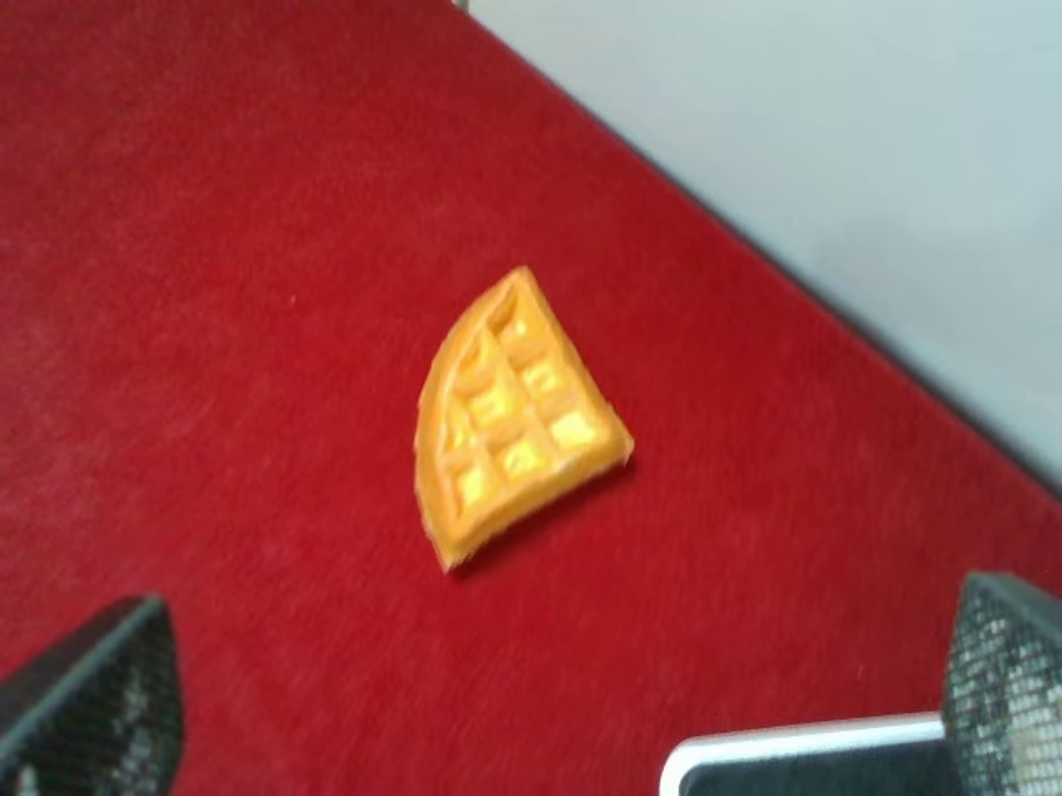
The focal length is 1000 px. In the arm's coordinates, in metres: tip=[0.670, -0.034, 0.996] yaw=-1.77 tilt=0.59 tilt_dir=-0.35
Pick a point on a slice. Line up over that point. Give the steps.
Slice: pixel (518, 427)
Going straight down, the gripper lands at: (467, 619)
Error right in the image ≈ 0.016 m
Error up in the image ≈ 0.069 m
Image right, in the arm's axes = (cos(yaw), sin(yaw)) = (cos(-1.77), sin(-1.77)) = (-0.198, -0.980)
Image up, in the arm's axes = (-sin(yaw), cos(yaw)) = (0.980, -0.198)
Move = error right * image right + error up * image up = 0.016 * (-0.198, -0.980) + 0.069 * (0.980, -0.198) = (0.064, -0.029) m
New position = tip + move = (0.670, -0.034) + (0.064, -0.029) = (0.734, -0.063) m
Length of the move = sqrt(0.064^2 + (-0.029)^2) = 0.070 m
Lined up before the move (within 0.02 m)? 0.070 >= 0.02, so no
